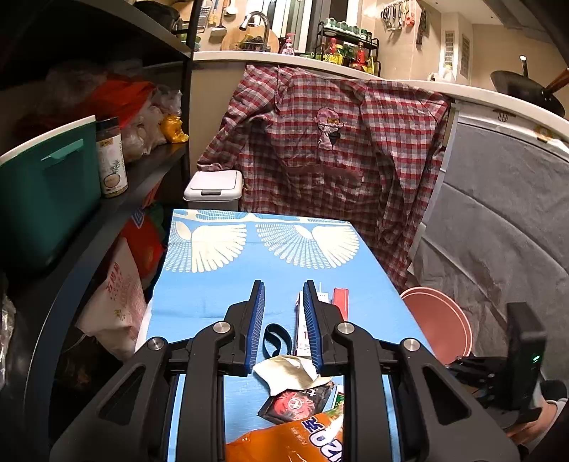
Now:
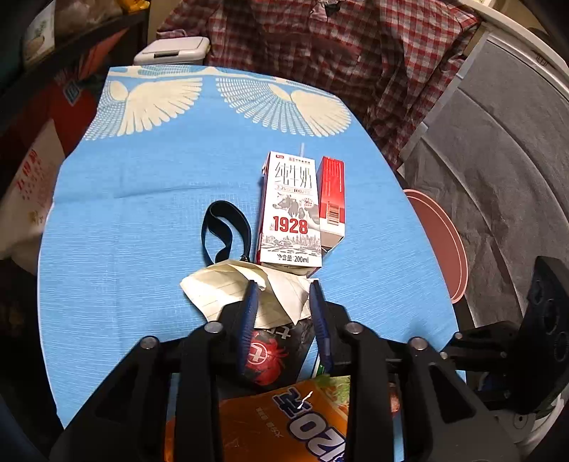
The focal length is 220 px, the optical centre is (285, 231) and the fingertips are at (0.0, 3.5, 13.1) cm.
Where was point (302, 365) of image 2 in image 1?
[323, 410]
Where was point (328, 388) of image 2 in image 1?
[334, 416]
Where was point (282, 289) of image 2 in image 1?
[309, 367]
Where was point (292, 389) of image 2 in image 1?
[312, 417]
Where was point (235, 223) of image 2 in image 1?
[282, 336]
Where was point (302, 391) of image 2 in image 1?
[318, 418]
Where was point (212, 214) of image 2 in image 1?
[268, 331]
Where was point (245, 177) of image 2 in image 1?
[285, 306]
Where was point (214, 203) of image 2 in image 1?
[269, 325]
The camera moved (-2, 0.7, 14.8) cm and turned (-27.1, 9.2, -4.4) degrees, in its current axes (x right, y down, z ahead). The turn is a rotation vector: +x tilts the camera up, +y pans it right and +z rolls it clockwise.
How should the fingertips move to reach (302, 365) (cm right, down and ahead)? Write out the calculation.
In image 1: (323, 410)
Lens distortion: too large to triangulate
Estimated depth ≈ 14.7 cm
Right of the camera ≈ 1.4 cm
Down from the camera ≈ 10.4 cm
Offset = (right, down, depth) − fingertips = (1.4, 10.4, 14.7) − (0.0, 3.5, 13.1) = (1.4, 6.9, 1.6) cm
Between the fingers? no
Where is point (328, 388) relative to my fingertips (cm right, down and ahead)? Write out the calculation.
In image 1: (334, 416)
Lens distortion: too large to triangulate
Estimated depth ≈ 11.5 cm
Right of the camera ≈ 2.8 cm
Down from the camera ≈ 10.3 cm
Offset = (right, down, depth) − fingertips = (2.8, 10.3, 11.5) − (0.0, 3.5, 13.1) = (2.8, 6.8, -1.6) cm
Between the fingers? no
